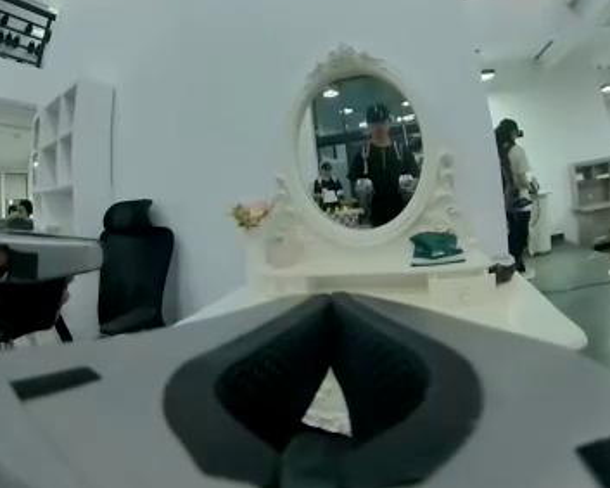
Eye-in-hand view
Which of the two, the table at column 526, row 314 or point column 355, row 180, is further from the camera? Point column 355, row 180 lies farther out.
